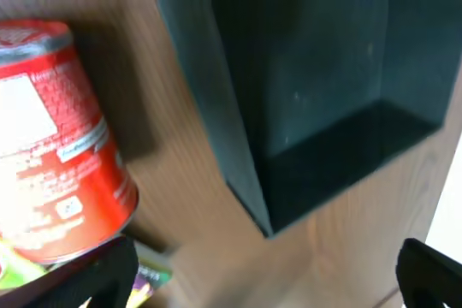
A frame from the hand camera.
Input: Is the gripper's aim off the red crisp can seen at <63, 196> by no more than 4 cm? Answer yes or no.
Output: No.
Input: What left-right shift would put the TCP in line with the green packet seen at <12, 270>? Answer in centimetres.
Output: The left/right gap between the gripper fingers and the green packet seen at <12, 270> measures 17.3 cm to the left.
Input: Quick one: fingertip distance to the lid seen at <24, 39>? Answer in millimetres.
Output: Distance from the claw tips to the lid seen at <24, 39> is estimated at 118 mm.
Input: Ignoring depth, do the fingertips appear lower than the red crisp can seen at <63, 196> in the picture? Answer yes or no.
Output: Yes.
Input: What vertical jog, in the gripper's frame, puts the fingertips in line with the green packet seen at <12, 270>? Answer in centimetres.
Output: In the end effector's frame, the vertical correction needed to align with the green packet seen at <12, 270> is 8.2 cm down.
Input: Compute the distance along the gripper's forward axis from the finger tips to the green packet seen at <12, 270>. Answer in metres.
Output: For the fingertips to be even with the green packet seen at <12, 270>, the arm must advance 0.063 m.
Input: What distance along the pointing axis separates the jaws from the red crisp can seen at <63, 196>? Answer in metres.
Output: The approach depth from the fingertips to the red crisp can seen at <63, 196> is about 0.035 m.
